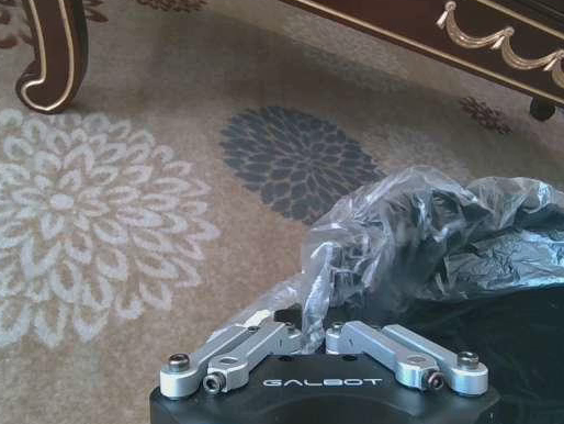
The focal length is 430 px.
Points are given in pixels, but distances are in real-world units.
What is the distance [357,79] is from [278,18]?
1.108ft

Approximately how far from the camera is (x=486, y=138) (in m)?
1.320

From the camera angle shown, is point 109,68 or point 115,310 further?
point 109,68

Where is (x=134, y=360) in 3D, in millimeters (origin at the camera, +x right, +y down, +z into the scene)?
(-173, 174, 502)

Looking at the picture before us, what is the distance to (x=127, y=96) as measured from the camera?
2.717 feet

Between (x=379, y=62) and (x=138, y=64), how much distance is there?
32.60 inches

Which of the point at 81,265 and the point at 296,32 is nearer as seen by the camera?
the point at 81,265

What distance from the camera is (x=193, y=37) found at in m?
1.076

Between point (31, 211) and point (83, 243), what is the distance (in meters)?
0.086

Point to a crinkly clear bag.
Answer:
(460, 235)

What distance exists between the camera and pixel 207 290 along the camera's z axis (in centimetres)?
60.3

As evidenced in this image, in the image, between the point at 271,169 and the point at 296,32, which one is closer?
the point at 271,169

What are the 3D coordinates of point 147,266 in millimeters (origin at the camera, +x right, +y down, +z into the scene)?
(-185, 75, 594)

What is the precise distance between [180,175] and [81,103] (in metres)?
0.225

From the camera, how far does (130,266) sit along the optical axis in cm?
58.4

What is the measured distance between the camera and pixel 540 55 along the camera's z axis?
68.9 cm

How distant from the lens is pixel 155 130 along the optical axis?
0.791m

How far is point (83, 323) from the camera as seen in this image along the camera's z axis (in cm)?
51.0
